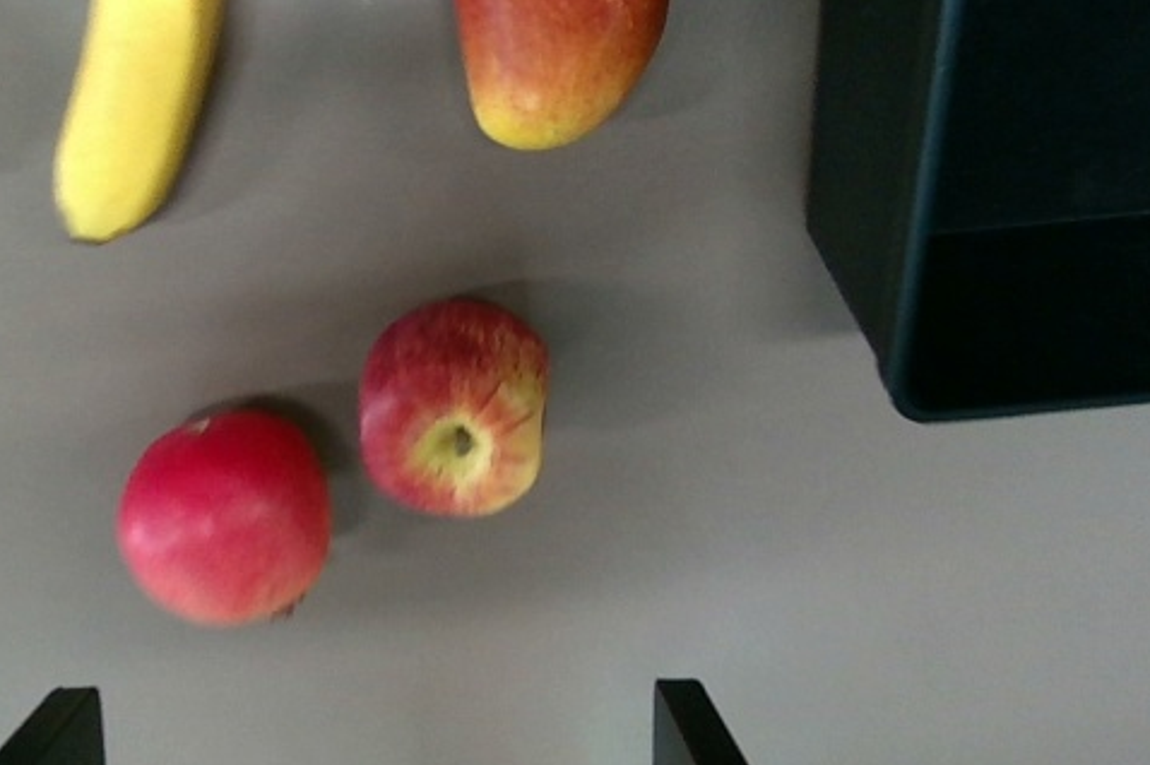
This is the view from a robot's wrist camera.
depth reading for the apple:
0.298 metres.
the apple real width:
0.061 metres.
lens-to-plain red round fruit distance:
0.324 metres.
